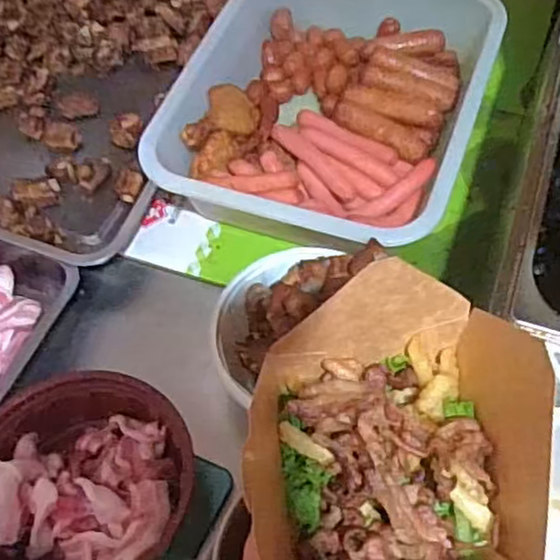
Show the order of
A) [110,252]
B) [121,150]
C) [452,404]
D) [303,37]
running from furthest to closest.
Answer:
[303,37], [121,150], [110,252], [452,404]

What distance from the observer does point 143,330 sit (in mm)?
747

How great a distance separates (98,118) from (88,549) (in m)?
0.485

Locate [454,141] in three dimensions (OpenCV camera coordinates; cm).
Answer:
(16.8, -13.2, 64.8)

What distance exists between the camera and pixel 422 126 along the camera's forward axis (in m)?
0.700

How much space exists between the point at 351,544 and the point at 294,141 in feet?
1.433

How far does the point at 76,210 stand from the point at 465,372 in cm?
45.9

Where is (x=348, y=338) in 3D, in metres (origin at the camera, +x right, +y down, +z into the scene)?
(0.046, 0.039, 0.437)

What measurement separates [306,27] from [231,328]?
471mm

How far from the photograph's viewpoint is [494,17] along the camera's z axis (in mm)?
744

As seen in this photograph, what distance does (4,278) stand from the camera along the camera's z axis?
641mm

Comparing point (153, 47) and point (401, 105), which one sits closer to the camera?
point (401, 105)

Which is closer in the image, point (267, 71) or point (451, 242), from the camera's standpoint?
point (451, 242)

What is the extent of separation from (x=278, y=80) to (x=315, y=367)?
1.499 feet

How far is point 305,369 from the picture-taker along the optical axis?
44.7cm

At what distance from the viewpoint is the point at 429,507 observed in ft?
1.323

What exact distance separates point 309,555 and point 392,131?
44.8 centimetres

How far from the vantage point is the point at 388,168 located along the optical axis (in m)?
0.684

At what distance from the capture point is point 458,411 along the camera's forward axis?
44.1 centimetres

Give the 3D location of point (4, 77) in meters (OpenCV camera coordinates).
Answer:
(-0.320, -0.233, 0.820)

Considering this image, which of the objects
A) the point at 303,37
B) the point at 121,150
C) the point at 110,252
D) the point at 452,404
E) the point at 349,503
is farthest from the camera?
the point at 303,37

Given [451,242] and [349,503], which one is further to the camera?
[451,242]

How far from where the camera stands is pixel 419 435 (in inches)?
16.39
